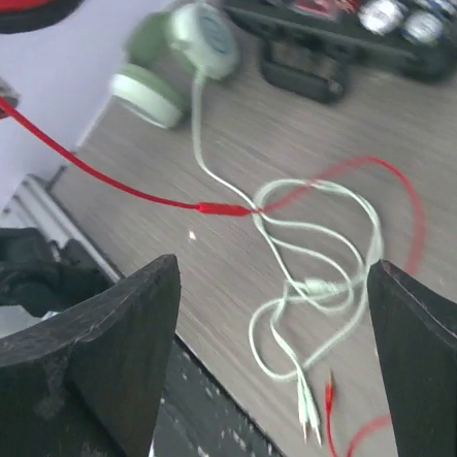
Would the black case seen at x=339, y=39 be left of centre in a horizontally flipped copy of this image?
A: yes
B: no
A

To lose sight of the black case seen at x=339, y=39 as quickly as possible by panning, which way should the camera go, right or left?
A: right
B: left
B

